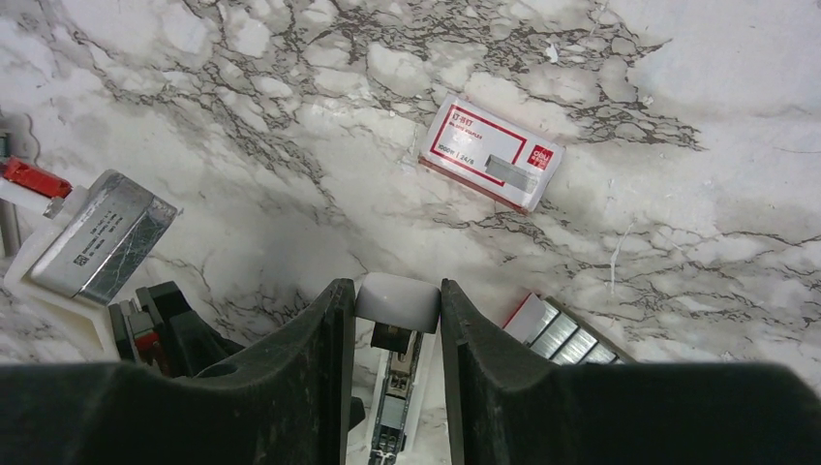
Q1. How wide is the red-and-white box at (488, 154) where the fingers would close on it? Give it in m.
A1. 0.038 m.

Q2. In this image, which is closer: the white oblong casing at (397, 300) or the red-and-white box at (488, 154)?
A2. The white oblong casing.

